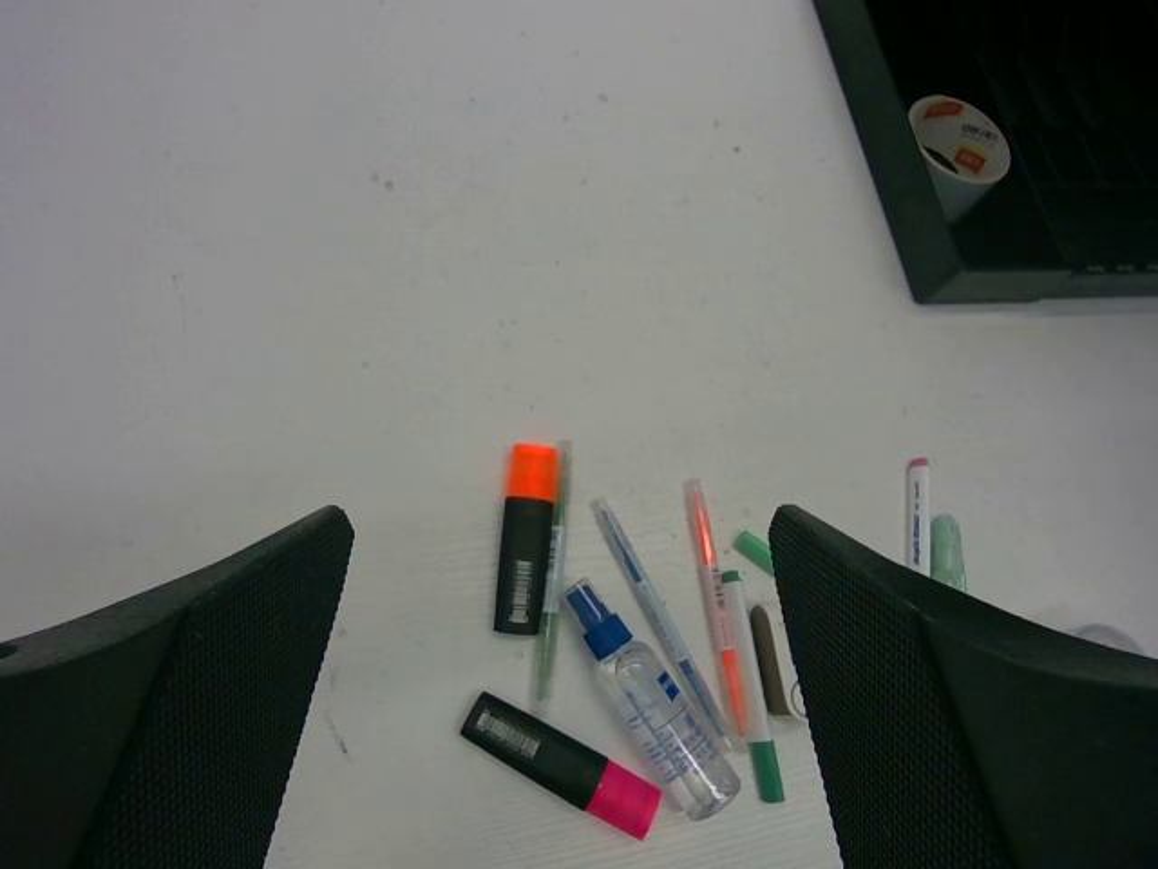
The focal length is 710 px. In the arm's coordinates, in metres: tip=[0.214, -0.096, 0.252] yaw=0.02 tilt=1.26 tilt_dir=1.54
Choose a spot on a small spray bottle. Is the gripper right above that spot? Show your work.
Small spray bottle: at (652, 721)
Where the gripper would land: (491, 669)
Gap right in the image ~ 0.080 m
Gap up in the image ~ -0.026 m
Image right, in the arm's axes = (cos(yaw), sin(yaw)) = (cos(0.02), sin(0.02)) = (1.000, 0.020)
Image up, in the arm's axes = (-sin(yaw), cos(yaw)) = (-0.020, 1.000)
Move = gap right * image right + gap up * image up = 0.080 * (1.000, 0.020) + (-0.026) * (-0.020, 1.000) = (0.081, -0.024) m
Goal = tip + move = (0.214, -0.096) + (0.081, -0.024) = (0.295, -0.120) m
Distance to move = sqrt(0.081**2 + (-0.024)**2) = 0.084 m
Lined up (within 0.02 m)? 0.084 >= 0.02, so no
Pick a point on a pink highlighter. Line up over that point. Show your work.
Pink highlighter: at (561, 764)
Where the gripper would land: (491, 669)
Gap right in the image ~ 0.035 m
Gap up in the image ~ -0.046 m
Image right, in the arm's axes = (cos(yaw), sin(yaw)) = (cos(0.02), sin(0.02)) = (1.000, 0.020)
Image up, in the arm's axes = (-sin(yaw), cos(yaw)) = (-0.020, 1.000)
Move = gap right * image right + gap up * image up = 0.035 * (1.000, 0.020) + (-0.046) * (-0.020, 1.000) = (0.036, -0.045) m
Goal = tip + move = (0.214, -0.096) + (0.036, -0.045) = (0.250, -0.141) m
Distance to move = sqrt(0.036**2 + (-0.045)**2) = 0.058 m
Lined up before the move (within 0.02 m)? 0.058 >= 0.02, so no
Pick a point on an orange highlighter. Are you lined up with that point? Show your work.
Orange highlighter: at (527, 538)
Where the gripper would land: (491, 669)
Gap right in the image ~ 0.014 m
Gap up in the image ~ 0.066 m
Image right, in the arm's axes = (cos(yaw), sin(yaw)) = (cos(0.02), sin(0.02)) = (1.000, 0.020)
Image up, in the arm's axes = (-sin(yaw), cos(yaw)) = (-0.020, 1.000)
Move = gap right * image right + gap up * image up = 0.014 * (1.000, 0.020) + 0.066 * (-0.020, 1.000) = (0.013, 0.066) m
Goal = tip + move = (0.214, -0.096) + (0.013, 0.066) = (0.227, -0.030) m
Distance to move = sqrt(0.013**2 + 0.066**2) = 0.067 m
Lined up (within 0.02 m)? 0.067 >= 0.02, so no
